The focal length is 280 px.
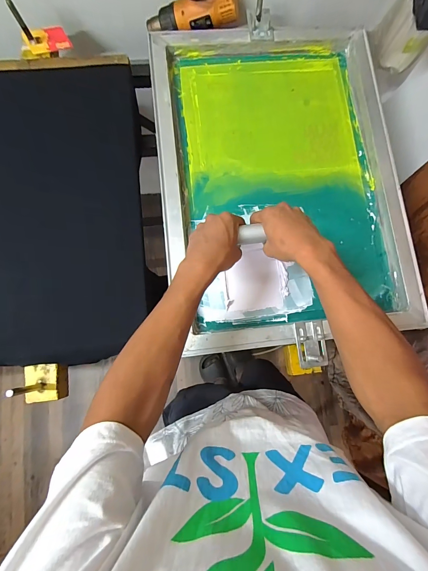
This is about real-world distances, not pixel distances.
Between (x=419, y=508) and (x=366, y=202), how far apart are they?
51.8cm

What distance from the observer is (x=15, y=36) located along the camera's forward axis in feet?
2.328

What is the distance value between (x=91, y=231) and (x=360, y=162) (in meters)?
0.577

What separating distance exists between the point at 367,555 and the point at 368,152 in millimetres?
655

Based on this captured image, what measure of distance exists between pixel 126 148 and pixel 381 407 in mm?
630

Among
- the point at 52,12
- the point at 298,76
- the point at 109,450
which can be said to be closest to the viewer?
the point at 109,450

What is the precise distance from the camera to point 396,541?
183 mm

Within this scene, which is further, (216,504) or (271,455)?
(271,455)

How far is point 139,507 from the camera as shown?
0.239 metres

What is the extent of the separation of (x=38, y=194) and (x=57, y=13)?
544 mm

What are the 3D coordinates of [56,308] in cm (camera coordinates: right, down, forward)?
(-28.6, 4.6, 53.1)

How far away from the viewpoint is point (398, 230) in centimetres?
52.1

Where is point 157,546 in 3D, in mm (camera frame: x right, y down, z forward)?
(-42, 196, 197)

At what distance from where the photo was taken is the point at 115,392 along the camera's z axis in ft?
0.948

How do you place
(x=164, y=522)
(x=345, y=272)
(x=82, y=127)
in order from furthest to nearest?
(x=82, y=127) > (x=345, y=272) > (x=164, y=522)

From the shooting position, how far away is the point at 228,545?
196 mm

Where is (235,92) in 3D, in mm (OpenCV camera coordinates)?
(50, -404, 621)

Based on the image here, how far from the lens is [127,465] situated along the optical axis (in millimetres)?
249

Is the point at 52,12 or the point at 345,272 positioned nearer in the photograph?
the point at 345,272

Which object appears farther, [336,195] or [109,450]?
[336,195]

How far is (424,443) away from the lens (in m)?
0.227

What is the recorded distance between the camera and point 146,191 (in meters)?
0.824

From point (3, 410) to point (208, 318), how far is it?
1.286 m
